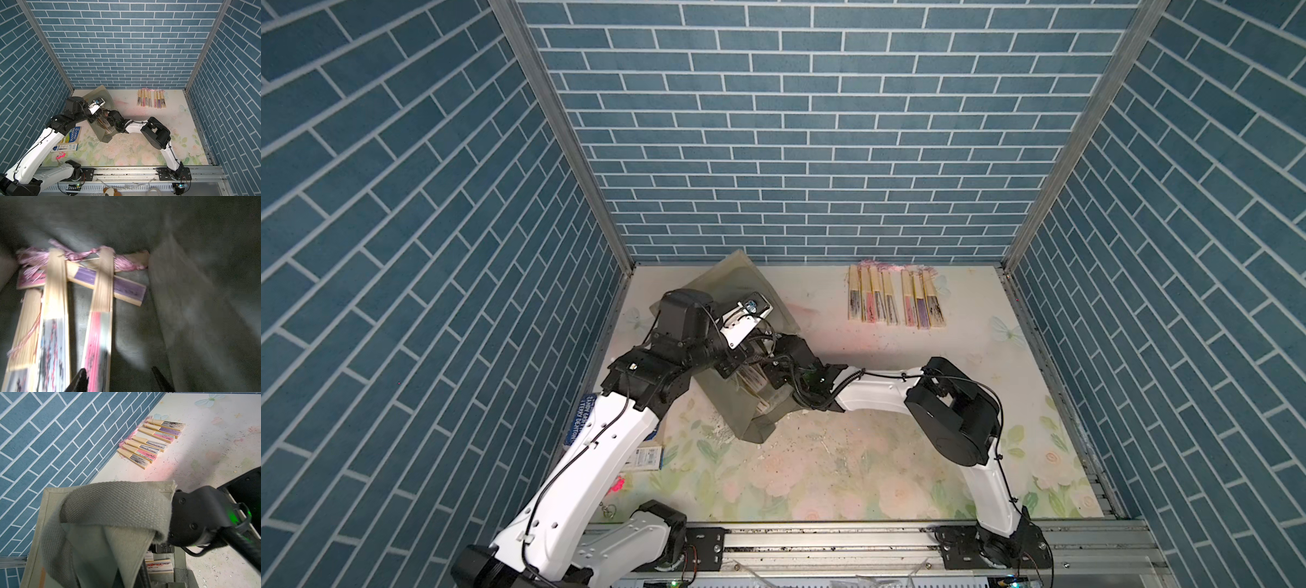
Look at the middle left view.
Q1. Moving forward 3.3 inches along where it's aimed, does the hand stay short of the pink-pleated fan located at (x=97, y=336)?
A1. no

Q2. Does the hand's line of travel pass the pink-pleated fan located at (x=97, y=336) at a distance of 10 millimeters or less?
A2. no

